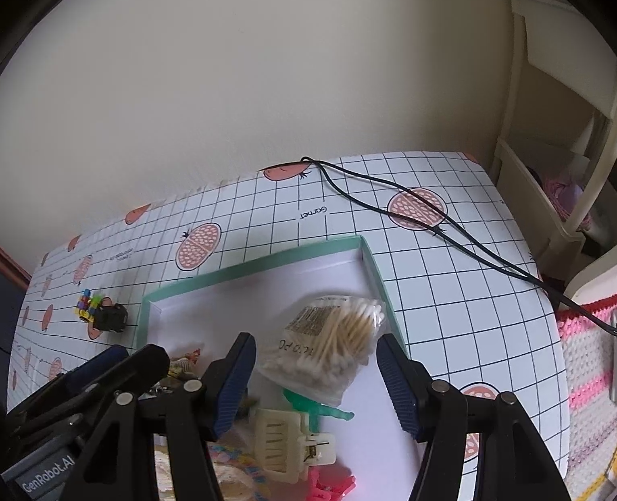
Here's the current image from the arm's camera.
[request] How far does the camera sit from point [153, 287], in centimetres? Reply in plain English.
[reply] It's 26 centimeters away.
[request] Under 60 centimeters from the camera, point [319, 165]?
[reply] yes
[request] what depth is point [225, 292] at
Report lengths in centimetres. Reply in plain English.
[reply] Depth: 23 centimeters.
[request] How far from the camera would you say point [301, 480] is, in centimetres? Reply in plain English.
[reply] It's 10 centimeters away.
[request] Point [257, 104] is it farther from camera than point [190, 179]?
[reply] no
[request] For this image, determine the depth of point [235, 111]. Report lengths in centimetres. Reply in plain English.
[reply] The depth is 30 centimeters.
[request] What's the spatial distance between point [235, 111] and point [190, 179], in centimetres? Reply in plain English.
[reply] approx 14 centimeters
